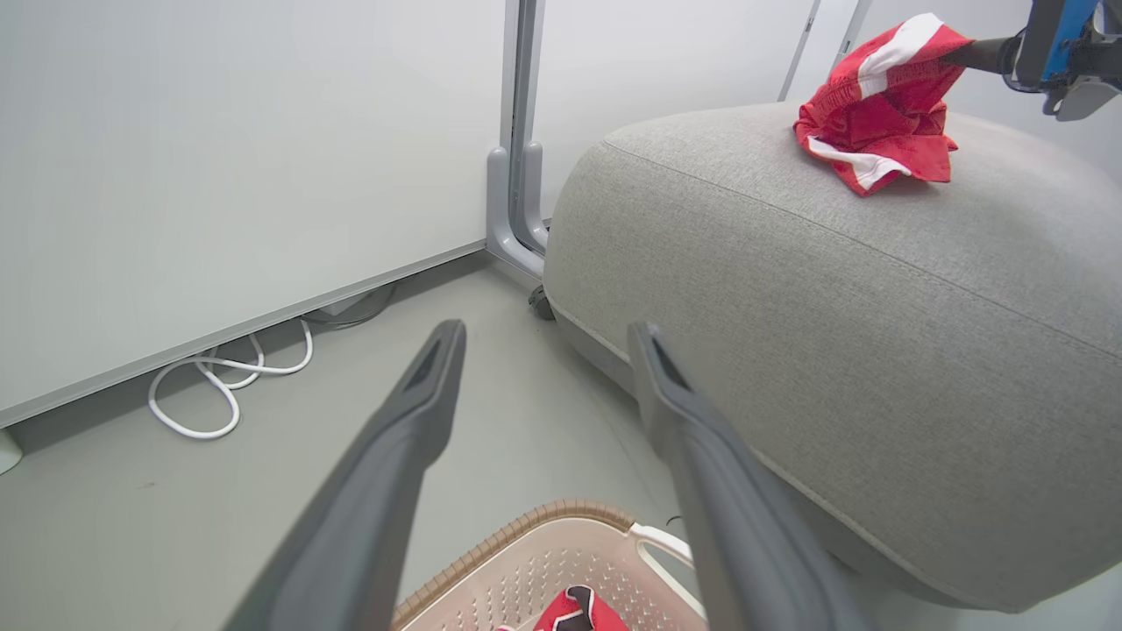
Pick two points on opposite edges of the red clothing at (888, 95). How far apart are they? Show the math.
Actual size ≈ 12.0 cm
Edges: (845, 59), (952, 149)
Size in the image = √((952 - 845)² + (149 - 59)²) = 140 px
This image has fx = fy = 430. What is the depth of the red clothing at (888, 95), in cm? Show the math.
Distance = focal length · actual size / size in the image = 430 · 12.0 / 140 = 36.9 cm
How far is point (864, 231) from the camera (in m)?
0.317
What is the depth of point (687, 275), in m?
0.400
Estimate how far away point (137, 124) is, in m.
0.374
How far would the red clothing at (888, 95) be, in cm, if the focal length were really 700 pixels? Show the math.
Distance = focal length · actual size / size in the image = 700 · 12.0 / 140 = 60.0 cm
